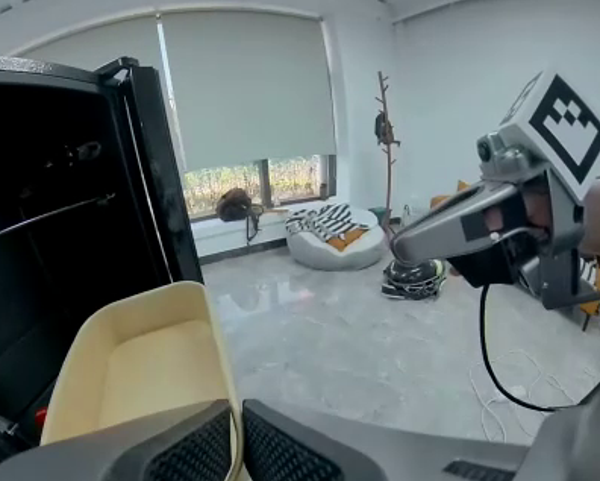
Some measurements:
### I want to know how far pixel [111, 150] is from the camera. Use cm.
25.2 centimetres

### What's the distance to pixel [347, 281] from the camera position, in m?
1.822 metres

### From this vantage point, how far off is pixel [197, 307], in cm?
16.0 centimetres

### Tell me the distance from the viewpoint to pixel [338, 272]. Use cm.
197.2 centimetres

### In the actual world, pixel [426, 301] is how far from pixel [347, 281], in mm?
594 millimetres

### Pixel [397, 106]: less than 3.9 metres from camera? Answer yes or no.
yes

